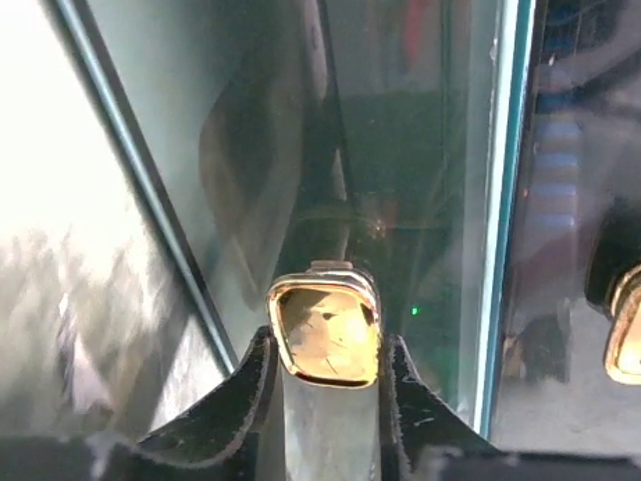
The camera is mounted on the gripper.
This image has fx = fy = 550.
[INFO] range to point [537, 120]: 3.9 inches
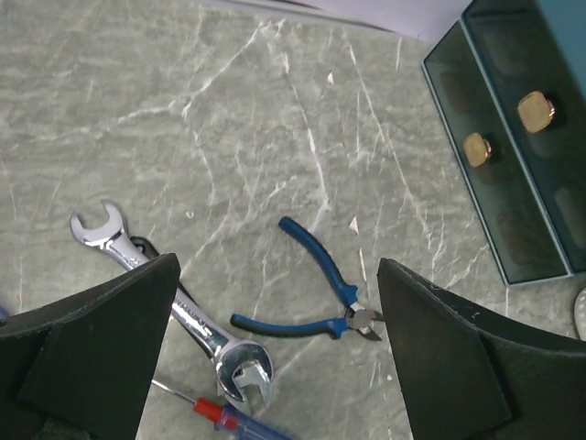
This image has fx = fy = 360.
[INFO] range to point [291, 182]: 15.6 inches
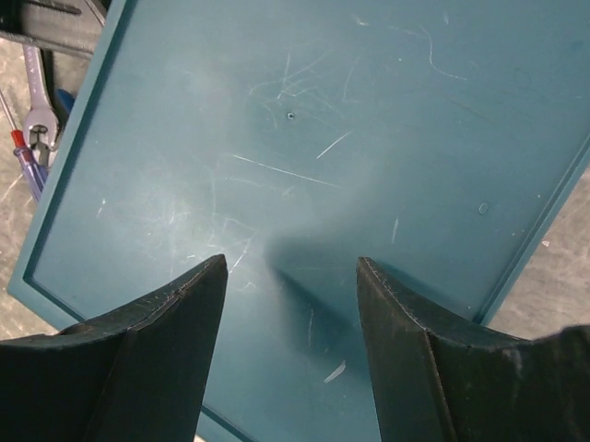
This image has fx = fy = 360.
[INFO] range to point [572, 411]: 1.4 inches
